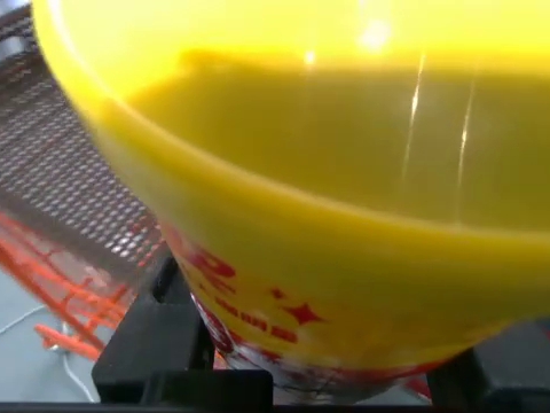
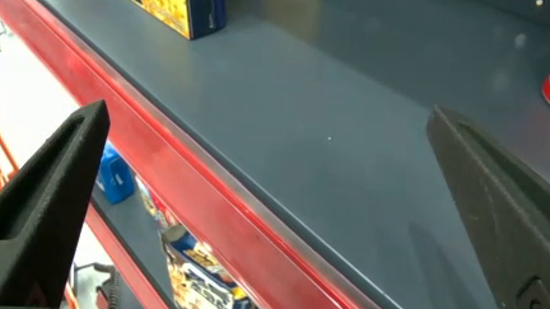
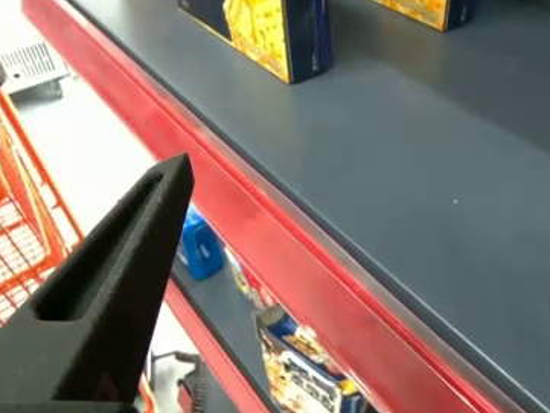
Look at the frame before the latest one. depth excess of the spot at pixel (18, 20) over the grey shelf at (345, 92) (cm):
13.0
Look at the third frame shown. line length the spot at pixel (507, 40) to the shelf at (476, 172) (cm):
12.7
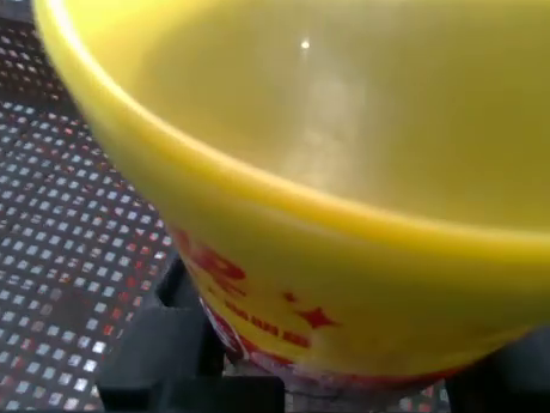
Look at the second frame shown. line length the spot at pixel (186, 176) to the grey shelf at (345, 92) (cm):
10.7
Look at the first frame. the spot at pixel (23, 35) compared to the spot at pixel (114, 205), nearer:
spot at pixel (114, 205)
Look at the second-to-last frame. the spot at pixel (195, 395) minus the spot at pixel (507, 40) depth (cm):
70.7
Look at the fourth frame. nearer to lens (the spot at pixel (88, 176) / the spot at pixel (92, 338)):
spot at pixel (92, 338)
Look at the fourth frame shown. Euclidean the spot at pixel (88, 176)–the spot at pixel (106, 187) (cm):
1.6
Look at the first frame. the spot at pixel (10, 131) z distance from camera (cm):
46.7
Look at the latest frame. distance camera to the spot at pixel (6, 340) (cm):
23.7
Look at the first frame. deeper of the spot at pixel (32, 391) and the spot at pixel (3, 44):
spot at pixel (32, 391)
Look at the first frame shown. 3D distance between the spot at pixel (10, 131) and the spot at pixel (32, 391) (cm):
85.4
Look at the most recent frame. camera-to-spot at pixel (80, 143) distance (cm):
29.3
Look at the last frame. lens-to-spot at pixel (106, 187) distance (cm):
27.9
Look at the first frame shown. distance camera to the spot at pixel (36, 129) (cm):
47.5
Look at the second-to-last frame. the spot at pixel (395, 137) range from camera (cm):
25.4
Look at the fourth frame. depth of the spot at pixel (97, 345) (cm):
23.5
